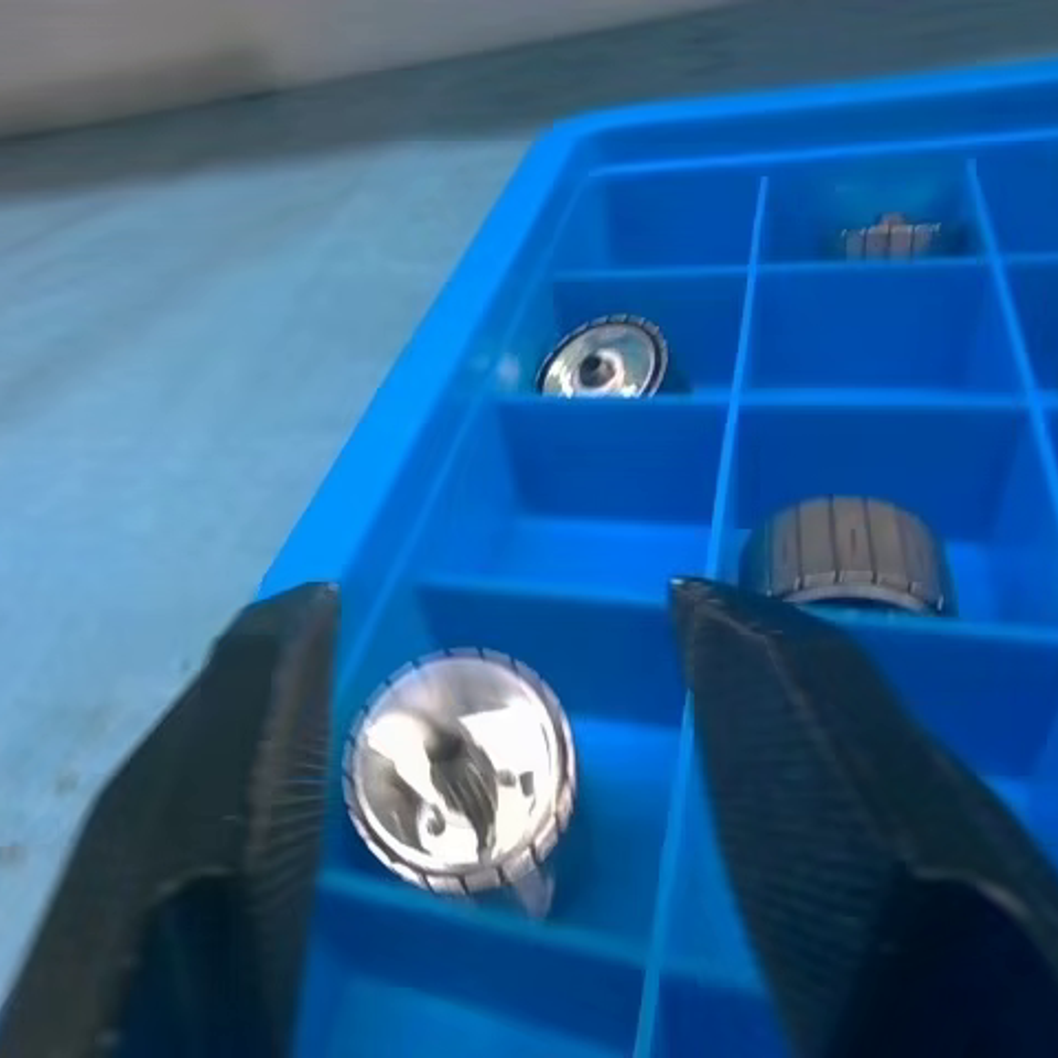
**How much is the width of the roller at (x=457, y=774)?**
0.035 m

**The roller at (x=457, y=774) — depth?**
0.135 m

